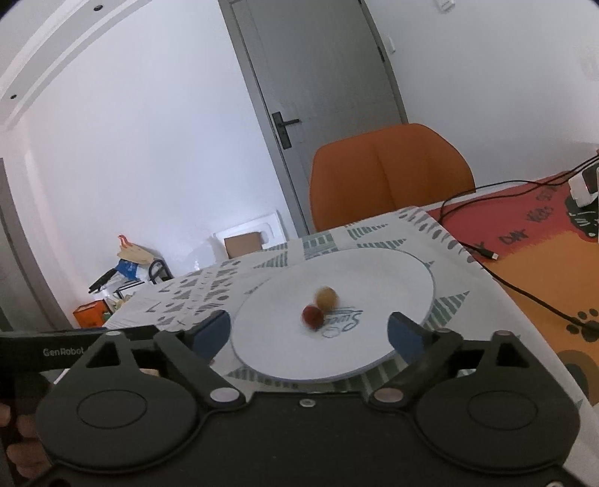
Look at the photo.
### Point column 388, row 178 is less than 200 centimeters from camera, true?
yes

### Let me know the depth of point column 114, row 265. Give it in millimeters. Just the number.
1901

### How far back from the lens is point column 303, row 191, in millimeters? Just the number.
1724

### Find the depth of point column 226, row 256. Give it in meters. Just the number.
1.788

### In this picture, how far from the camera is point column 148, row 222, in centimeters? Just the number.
178.9

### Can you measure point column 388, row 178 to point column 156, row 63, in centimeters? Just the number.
174.4

